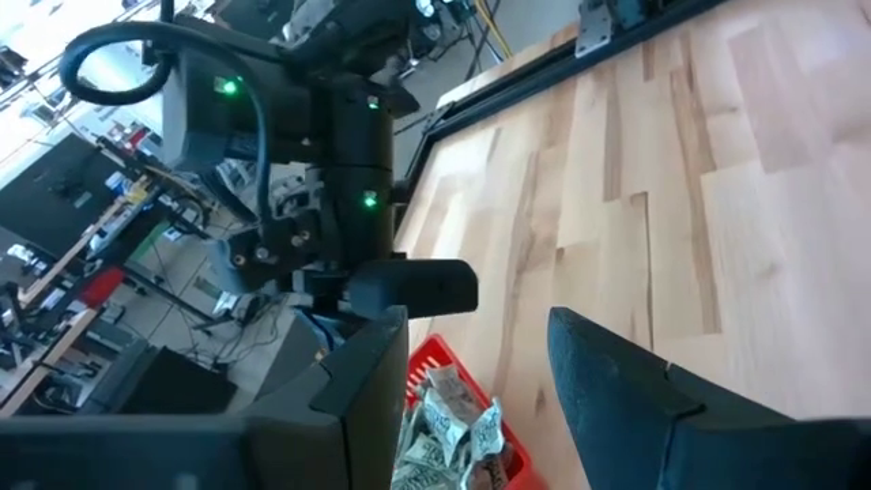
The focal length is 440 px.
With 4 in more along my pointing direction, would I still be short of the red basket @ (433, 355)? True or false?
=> true
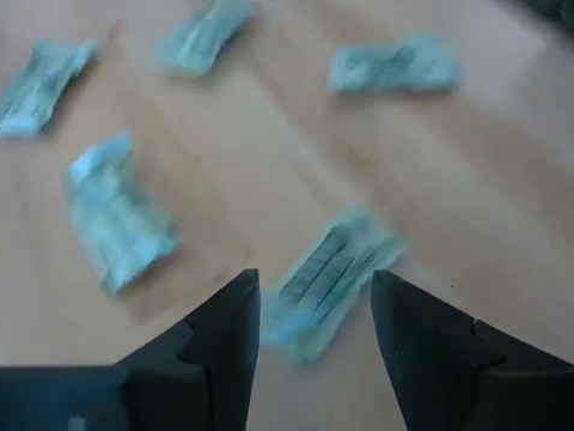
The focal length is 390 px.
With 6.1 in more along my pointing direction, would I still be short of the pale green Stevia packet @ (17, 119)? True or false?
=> false
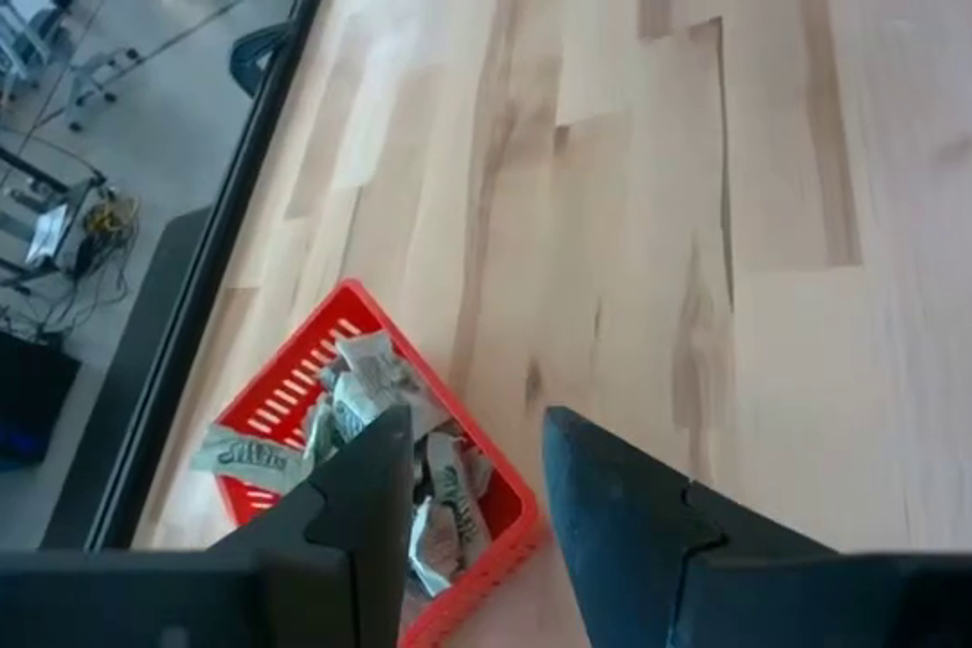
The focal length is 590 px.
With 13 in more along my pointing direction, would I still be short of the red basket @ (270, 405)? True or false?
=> false
